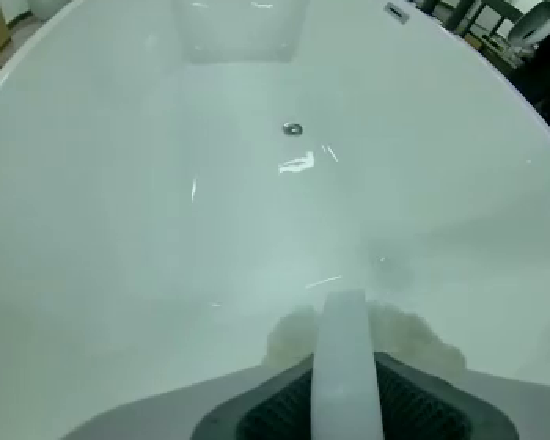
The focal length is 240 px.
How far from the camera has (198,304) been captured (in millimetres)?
485

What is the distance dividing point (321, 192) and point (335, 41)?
1.827 feet

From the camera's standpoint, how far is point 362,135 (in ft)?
2.09

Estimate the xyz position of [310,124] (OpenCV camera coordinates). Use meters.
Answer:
(0.108, -0.322, 0.777)

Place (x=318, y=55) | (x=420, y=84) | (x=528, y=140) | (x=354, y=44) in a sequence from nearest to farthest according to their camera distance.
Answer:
(x=528, y=140)
(x=420, y=84)
(x=354, y=44)
(x=318, y=55)

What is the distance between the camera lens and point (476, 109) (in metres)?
0.31

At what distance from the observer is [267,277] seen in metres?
0.52

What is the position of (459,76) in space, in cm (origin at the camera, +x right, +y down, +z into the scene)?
(33.1, -29.3, 33.3)

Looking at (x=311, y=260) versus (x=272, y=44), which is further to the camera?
(x=272, y=44)

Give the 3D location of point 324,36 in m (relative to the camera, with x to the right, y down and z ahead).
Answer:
(0.144, -0.689, 0.772)

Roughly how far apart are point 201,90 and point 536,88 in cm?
290.2

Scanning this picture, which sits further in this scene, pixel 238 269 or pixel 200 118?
pixel 200 118

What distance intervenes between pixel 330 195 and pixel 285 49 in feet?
2.54

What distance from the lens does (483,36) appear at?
1628mm

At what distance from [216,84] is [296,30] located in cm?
44.6

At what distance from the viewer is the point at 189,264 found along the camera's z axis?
0.52m

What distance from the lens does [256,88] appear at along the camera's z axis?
0.85 m

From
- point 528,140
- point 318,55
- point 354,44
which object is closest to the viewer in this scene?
point 528,140

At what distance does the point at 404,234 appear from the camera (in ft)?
1.64

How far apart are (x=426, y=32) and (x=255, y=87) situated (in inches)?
24.21

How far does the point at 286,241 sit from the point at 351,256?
15.7cm

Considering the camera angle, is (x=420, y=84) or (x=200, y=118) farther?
(x=200, y=118)

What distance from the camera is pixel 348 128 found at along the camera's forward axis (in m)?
0.69
